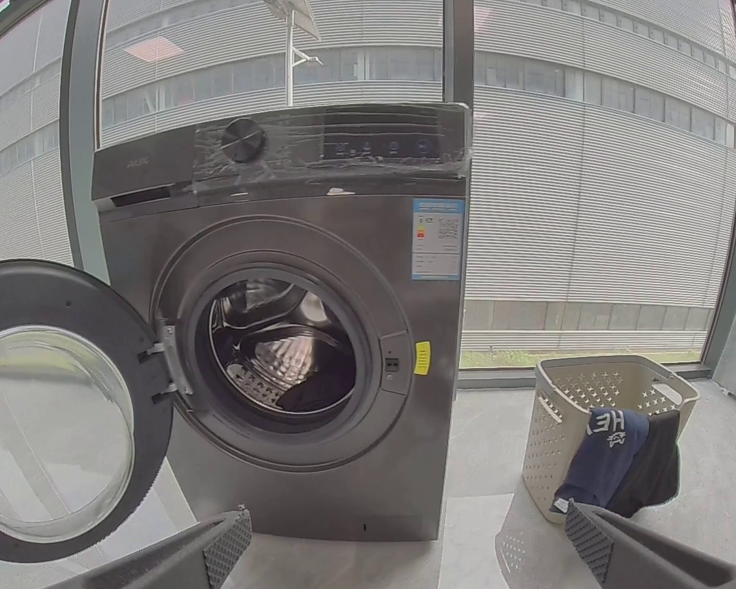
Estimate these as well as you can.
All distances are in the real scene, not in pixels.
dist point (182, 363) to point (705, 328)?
214.3 cm.
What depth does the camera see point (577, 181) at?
111.6 cm.
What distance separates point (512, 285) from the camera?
123.8 cm.
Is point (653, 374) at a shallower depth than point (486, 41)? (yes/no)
Yes.
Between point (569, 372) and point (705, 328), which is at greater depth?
Point (705, 328).
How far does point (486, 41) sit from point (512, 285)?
91.3 cm.
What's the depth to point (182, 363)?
54.2 cm.
